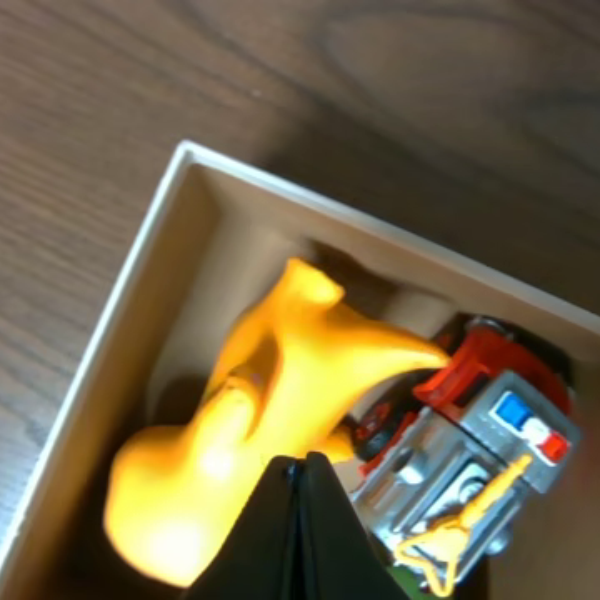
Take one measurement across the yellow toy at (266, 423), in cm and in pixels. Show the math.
True size ≈ 12.8 cm
Opposite edges: (137, 569), (362, 317)
Size in pixels = √((362 - 137)² + (569 - 317)²) = 338 px
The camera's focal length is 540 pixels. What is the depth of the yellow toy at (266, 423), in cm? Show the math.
Depth = focal length × true size / size in pixels = 540 × 12.8 / 338 = 20.4 cm
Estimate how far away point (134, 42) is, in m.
0.28
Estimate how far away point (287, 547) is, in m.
0.07
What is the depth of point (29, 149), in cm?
27.1
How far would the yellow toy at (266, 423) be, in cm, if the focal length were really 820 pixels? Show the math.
Depth = focal length × true size / size in pixels = 820 × 12.8 / 338 = 31.1 cm
